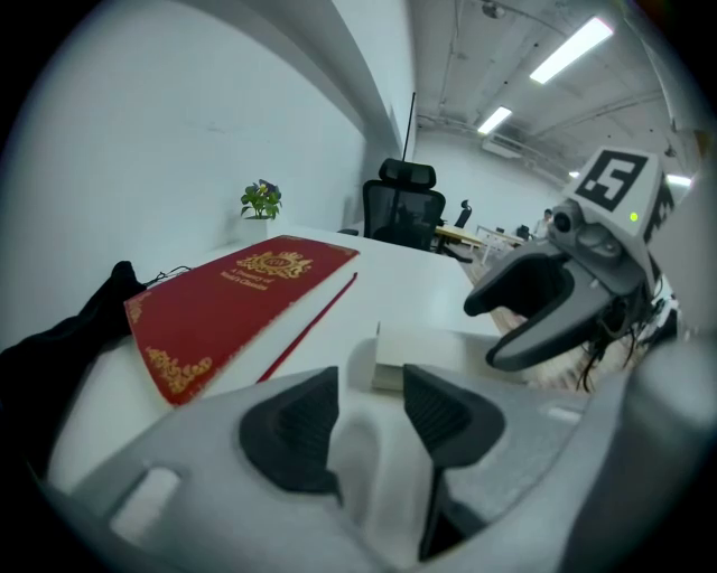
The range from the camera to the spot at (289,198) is 53.0 centimeters.
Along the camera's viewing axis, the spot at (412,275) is 33.3 centimeters out.
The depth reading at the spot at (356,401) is 11.4 centimeters.
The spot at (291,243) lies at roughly 26.7 centimeters from the camera.
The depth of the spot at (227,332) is 9.2 centimeters.
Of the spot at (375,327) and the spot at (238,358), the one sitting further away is the spot at (375,327).
